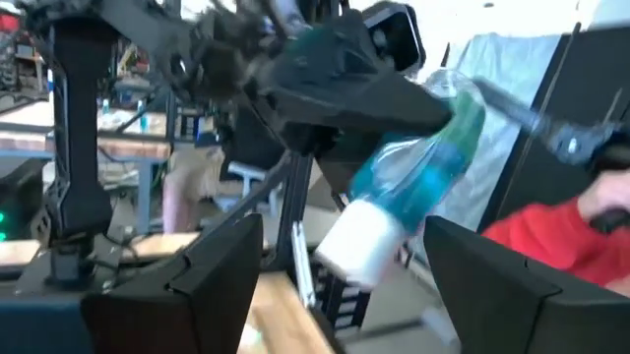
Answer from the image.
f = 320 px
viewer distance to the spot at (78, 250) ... 485 millimetres
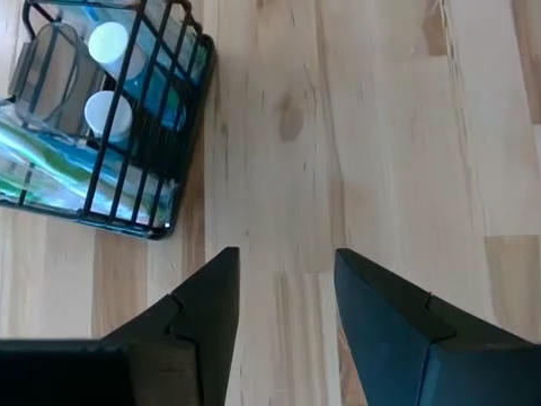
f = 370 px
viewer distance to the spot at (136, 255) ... 262 millimetres
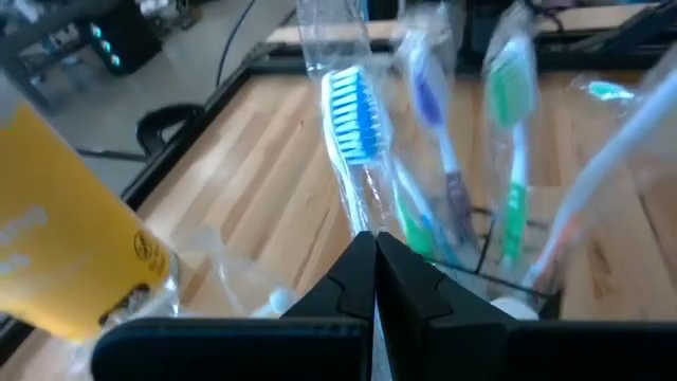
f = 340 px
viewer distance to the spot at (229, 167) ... 422 millimetres
